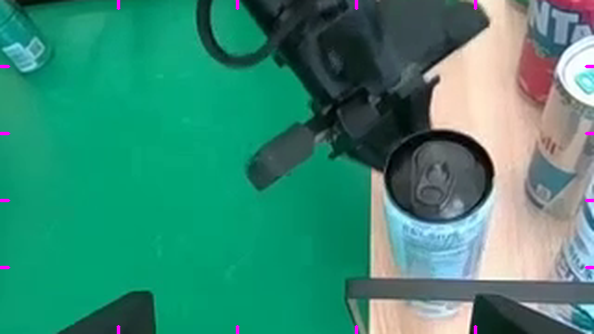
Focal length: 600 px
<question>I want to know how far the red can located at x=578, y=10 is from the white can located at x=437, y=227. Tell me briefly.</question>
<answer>Somewhere around 205 millimeters.</answer>
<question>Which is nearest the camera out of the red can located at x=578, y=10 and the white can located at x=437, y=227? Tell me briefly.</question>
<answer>The white can is closest.</answer>
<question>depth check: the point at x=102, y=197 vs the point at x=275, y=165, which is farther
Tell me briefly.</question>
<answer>The point at x=102, y=197 is the more distant one.</answer>
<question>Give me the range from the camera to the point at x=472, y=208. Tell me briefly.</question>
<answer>About 297 millimeters.</answer>
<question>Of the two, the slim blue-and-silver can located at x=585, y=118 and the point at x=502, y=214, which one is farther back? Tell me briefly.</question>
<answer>The point at x=502, y=214 is deeper.</answer>
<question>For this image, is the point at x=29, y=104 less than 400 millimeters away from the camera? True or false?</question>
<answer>false</answer>
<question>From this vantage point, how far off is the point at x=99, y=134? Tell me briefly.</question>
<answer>Around 633 millimeters.</answer>
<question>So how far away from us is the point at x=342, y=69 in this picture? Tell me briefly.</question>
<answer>The point at x=342, y=69 sits about 362 millimeters away.</answer>
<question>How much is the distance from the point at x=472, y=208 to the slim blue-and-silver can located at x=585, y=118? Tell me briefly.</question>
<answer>About 108 millimeters.</answer>
